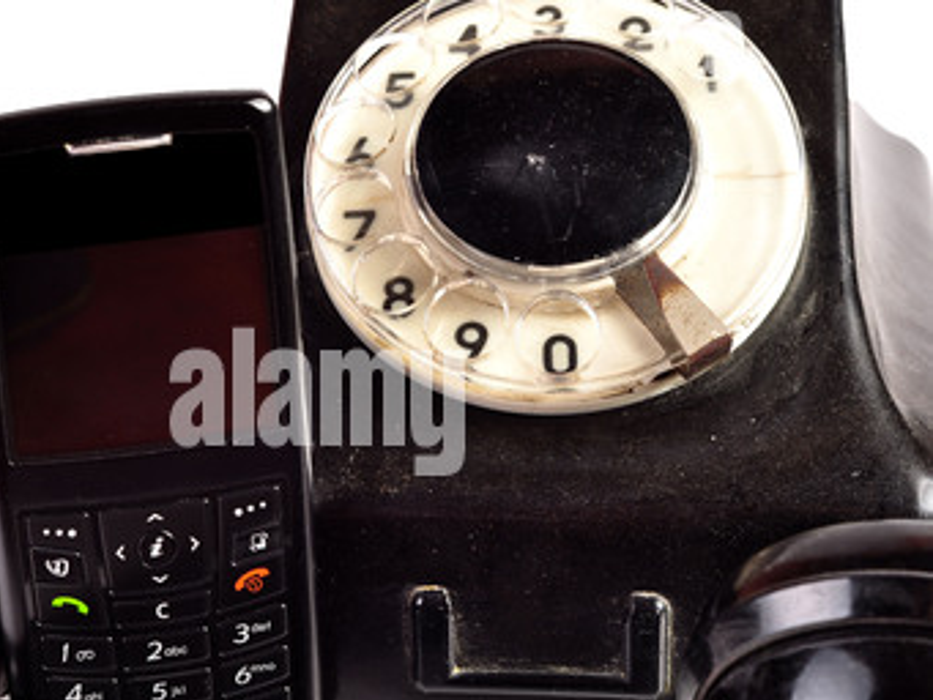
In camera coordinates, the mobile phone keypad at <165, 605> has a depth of 0.508 m.
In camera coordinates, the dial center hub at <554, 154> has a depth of 0.526 m.
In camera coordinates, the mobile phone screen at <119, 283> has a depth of 0.502 m.
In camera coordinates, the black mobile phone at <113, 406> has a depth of 0.504 m.
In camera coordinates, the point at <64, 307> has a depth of 0.500 m.
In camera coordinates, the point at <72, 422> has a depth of 0.503 m.
